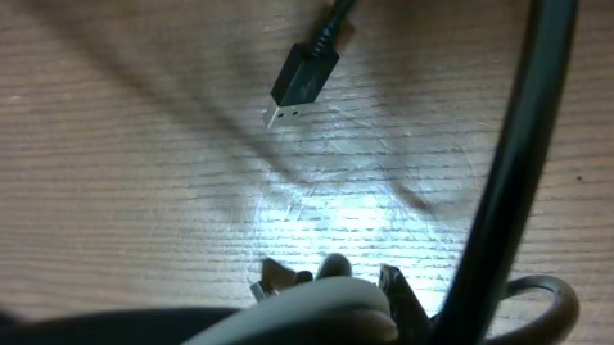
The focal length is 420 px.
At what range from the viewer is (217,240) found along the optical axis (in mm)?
181

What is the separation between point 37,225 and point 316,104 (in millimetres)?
143

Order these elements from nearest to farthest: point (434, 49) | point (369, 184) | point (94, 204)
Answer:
point (434, 49)
point (369, 184)
point (94, 204)

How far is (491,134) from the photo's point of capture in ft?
0.459

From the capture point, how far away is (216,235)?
180 millimetres

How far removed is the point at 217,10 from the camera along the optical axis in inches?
5.73

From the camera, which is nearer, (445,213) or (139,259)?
(445,213)

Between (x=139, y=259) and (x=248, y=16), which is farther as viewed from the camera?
(x=139, y=259)

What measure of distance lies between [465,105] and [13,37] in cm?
17.1

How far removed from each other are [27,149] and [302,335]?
17.0 centimetres

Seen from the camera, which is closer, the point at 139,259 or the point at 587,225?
the point at 587,225

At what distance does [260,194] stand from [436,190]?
68 millimetres

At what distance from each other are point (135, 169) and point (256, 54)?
7.2cm

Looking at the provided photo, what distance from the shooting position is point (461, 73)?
0.135 m

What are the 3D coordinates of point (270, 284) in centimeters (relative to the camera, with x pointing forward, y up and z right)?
(18.3, -4.8, -1.5)

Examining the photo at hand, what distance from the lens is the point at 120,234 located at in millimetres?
191

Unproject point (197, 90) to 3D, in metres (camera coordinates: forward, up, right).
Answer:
(0.158, 0.031, -0.040)

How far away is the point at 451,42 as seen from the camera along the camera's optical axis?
0.434 feet

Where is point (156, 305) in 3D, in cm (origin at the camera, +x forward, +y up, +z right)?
(20.2, -6.3, -7.0)

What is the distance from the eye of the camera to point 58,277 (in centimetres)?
20.9

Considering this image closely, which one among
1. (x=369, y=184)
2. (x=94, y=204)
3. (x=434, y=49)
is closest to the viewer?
(x=434, y=49)

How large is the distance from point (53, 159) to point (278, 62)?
0.357 feet

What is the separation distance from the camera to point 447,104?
14.0 centimetres
